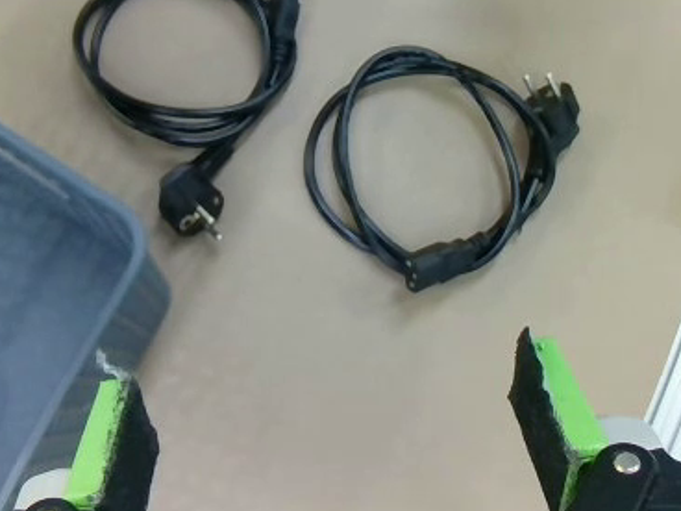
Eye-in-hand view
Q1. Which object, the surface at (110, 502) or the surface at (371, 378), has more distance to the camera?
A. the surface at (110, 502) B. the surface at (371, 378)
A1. B

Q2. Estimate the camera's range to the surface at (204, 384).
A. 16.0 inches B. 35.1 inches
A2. A

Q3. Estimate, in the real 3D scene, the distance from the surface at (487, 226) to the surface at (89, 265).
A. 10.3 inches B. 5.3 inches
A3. A

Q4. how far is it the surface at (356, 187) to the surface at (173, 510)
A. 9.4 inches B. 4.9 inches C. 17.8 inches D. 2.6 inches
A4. A

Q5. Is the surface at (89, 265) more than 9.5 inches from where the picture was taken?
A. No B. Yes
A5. B

